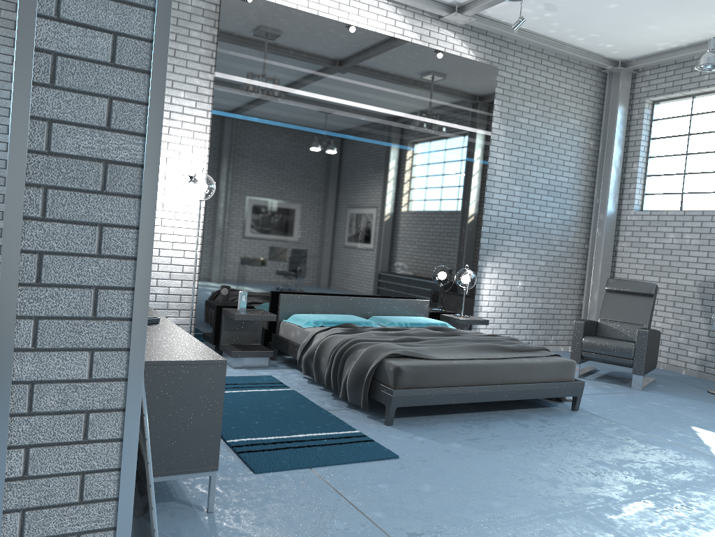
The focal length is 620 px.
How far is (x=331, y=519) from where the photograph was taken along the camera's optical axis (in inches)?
109

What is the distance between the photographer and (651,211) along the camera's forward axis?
26.7 feet

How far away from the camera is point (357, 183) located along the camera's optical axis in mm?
6657

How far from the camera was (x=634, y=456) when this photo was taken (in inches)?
162

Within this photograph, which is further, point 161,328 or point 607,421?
point 607,421

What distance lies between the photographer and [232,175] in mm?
5985

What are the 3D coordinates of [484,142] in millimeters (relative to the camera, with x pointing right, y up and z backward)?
(1536, 1510, -7461)

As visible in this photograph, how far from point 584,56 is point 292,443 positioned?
6.64 metres

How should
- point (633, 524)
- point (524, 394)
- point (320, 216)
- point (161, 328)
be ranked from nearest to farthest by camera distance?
point (633, 524) < point (161, 328) < point (524, 394) < point (320, 216)

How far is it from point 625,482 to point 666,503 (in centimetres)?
30

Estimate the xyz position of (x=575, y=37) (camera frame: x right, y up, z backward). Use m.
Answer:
(2.68, 2.85, -7.63)

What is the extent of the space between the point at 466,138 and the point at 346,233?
1.94 meters

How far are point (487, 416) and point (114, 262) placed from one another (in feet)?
12.7

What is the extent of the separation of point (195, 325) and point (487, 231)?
3.82 m

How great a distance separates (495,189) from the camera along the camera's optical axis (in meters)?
7.79

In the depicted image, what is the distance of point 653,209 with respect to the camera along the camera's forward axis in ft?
27.3

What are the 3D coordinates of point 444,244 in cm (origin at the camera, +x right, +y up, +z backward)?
(102, 28, -729)

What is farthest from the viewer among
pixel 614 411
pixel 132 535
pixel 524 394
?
pixel 614 411

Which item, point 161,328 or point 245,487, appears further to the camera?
point 161,328

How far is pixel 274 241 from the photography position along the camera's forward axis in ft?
20.5

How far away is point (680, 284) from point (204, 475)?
22.6 feet

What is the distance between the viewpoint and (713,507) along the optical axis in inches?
131

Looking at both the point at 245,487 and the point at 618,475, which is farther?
the point at 618,475
